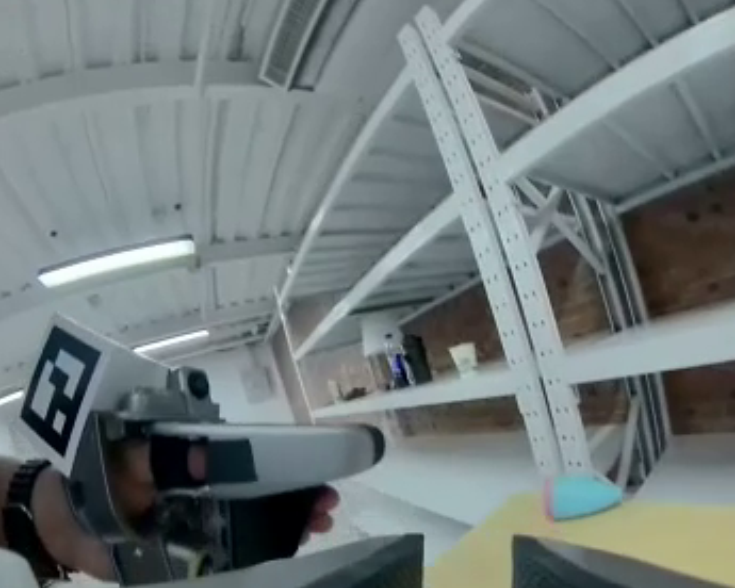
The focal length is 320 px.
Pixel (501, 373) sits 0.65 metres from the camera.
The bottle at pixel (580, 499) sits 0.40 metres from the camera.
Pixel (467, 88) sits 0.69 metres from the camera.
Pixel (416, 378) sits 1.16 metres from the camera.
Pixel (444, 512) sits 0.92 metres from the camera.
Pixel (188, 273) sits 3.67 metres from the camera.
